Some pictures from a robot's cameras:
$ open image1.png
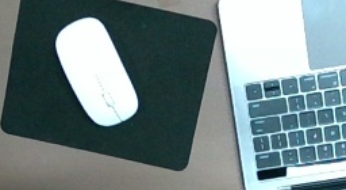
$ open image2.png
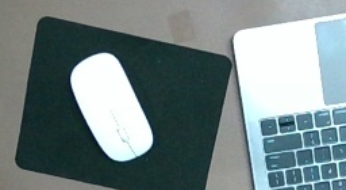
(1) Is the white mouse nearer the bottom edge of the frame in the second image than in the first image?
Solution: Yes
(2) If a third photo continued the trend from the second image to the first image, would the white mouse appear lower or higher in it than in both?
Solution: Higher
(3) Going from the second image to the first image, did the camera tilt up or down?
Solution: Down
